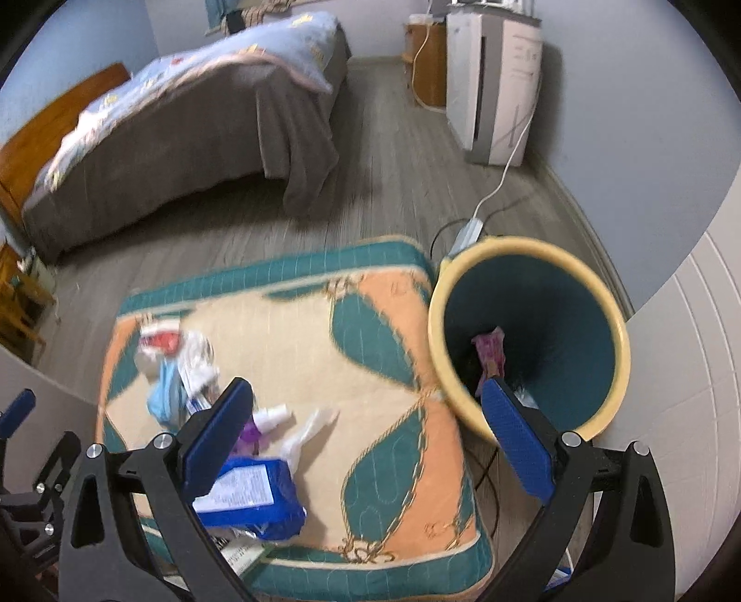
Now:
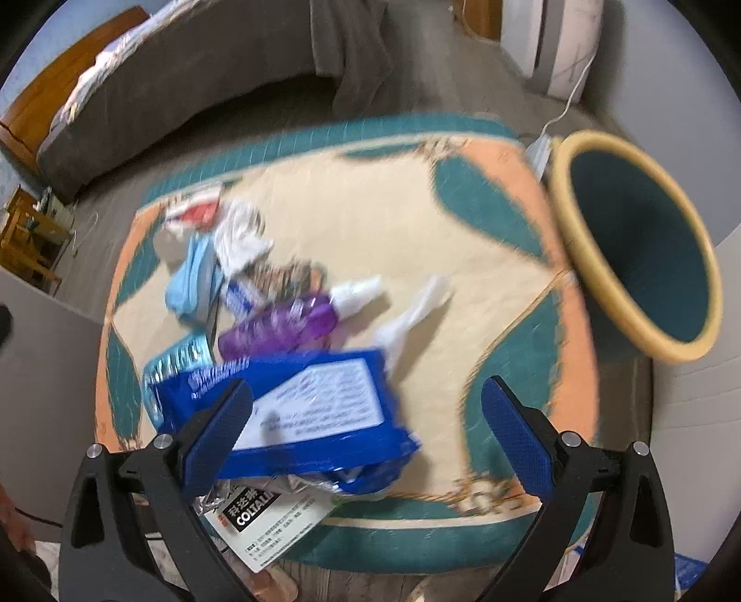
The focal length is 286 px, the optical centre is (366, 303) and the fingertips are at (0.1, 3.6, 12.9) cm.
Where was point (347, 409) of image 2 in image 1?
[254, 493]
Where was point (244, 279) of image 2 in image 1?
[201, 397]
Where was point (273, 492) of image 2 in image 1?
[226, 539]
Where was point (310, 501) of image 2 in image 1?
[248, 546]
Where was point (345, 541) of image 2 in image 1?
[276, 575]
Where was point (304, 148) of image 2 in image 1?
[240, 285]
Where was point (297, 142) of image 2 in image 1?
[234, 277]
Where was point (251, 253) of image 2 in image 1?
[204, 378]
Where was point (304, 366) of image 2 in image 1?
[231, 468]
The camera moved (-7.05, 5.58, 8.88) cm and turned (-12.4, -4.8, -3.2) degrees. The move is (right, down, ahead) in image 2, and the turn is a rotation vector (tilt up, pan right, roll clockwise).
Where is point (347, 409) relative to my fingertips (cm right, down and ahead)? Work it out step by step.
Same point in image 1: (254, 493)
Lens distortion: too large to triangulate
Depth by eye ≈ 12.7 cm
Right of the camera ≈ -0.9 cm
Down from the camera ≈ 5.0 cm
Offset = (right, down, depth) − fingertips = (-0.9, 5.0, 12.7) − (0.1, 3.6, 12.9) = (-1.0, 1.4, -0.2) cm
Would closing now pinch that exact spot? maybe
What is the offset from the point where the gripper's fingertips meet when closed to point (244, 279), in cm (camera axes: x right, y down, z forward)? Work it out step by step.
Same point in image 1: (201, 397)
Lens distortion: too large to triangulate
Depth by eye ≈ 22.9 cm
Right of the camera ≈ -10.5 cm
Down from the camera ≈ -2.0 cm
Offset = (right, down, depth) − fingertips = (-10.5, -2.0, 22.9) − (0.1, 3.6, 12.9) = (-10.6, -5.6, 10.0) cm
Would closing now pinch that exact spot? no
